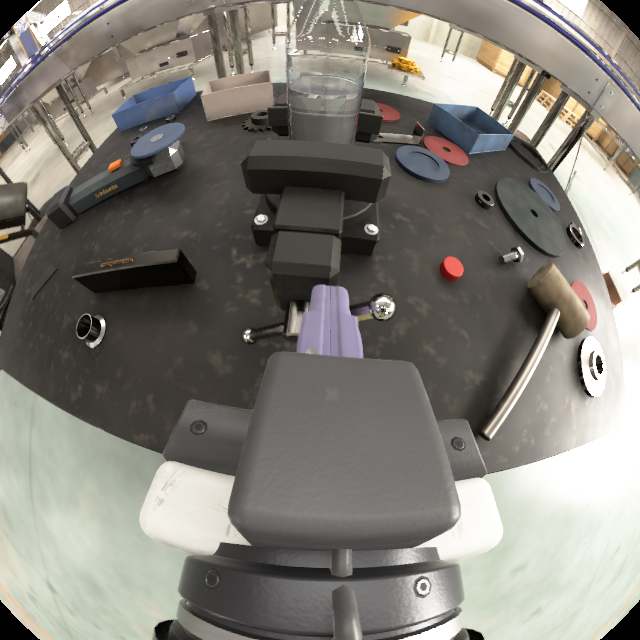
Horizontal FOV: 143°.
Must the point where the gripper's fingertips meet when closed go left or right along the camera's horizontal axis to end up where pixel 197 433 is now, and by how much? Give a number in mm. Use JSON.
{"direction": "left", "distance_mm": 36}

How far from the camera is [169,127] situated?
1.088 ft

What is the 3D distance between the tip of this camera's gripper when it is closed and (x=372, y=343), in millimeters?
145

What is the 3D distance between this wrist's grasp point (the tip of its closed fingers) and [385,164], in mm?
115

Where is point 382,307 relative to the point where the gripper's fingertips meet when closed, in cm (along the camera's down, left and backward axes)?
(0.8, -3.1, 2.0)

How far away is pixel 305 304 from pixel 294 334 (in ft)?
0.083

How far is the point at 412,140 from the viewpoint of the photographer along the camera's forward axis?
444 millimetres

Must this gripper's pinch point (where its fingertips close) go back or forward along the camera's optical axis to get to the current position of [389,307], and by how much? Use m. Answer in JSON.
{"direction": "back", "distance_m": 0.020}

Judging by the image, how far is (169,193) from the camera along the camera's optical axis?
1.214 feet

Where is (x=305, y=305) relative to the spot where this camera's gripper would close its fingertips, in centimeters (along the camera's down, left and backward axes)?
(0.4, 1.7, -3.0)

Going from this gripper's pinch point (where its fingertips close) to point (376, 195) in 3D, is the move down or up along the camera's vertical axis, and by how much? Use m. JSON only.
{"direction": "up", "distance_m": 0.086}

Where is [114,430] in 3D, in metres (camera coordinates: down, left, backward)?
(0.146, 0.272, -0.240)

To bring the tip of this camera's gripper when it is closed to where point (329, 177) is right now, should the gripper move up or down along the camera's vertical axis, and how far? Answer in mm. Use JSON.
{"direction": "up", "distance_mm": 94}

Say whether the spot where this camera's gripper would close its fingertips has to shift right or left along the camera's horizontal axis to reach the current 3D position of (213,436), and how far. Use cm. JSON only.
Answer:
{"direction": "left", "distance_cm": 3.2}

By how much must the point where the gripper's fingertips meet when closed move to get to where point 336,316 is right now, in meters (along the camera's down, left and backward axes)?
(0.013, -0.002, 0.038)

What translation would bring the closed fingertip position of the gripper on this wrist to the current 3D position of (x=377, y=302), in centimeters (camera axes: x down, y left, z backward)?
(0.4, -2.8, 1.8)

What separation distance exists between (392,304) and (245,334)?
6.08 inches

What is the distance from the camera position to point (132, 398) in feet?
0.843

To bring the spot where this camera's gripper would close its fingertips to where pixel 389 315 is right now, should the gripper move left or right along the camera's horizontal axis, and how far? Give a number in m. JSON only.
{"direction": "right", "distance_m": 0.036}
